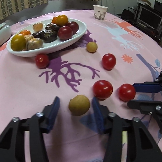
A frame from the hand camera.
Estimate the distance from the camera to pixel [108, 29]. (Unit: centimeters)
28.8
Which is the more distant of the small round tan fruit at [79, 105] and the pink printed cloth at [20, 85]?
pink printed cloth
Farther one, pixel [103, 27] or pixel [7, 55]?
pixel [103, 27]
Estimate how far the pink printed cloth at [20, 85] lies from the small round tan fruit at [79, 105] in the physical scene. (Unit: centimeters)
11.7
What's the depth of pixel [27, 40] in this frame (centimeters)?
16.1
